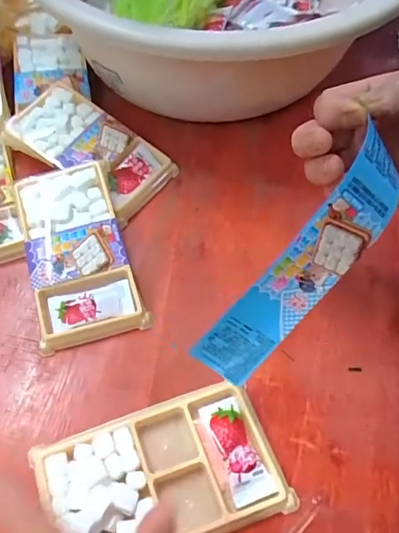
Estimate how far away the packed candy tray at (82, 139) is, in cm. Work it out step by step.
Edge pixels: (27, 107), (153, 196)
Physical size: about 13.2 cm
Size in the image = sqrt((153 - 27)^2 + (196 - 107)^2) = 154 px
Focal length: about 460 px
Distance = focal length * physical size / size in the image = 460 * 13.2 / 154 = 39.4 cm
